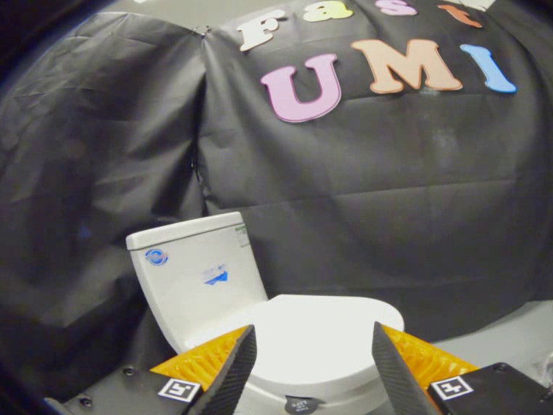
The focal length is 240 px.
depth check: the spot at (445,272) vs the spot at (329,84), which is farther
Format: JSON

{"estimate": "spot at (329,84)"}

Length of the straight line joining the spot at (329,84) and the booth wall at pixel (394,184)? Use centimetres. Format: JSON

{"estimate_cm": 46}

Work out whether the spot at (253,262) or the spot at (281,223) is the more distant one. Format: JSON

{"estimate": "spot at (281,223)"}

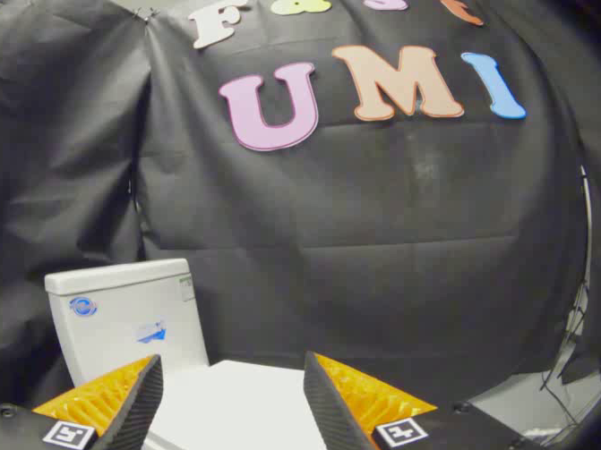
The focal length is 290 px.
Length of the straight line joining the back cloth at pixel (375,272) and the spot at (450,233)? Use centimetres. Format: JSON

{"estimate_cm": 24}

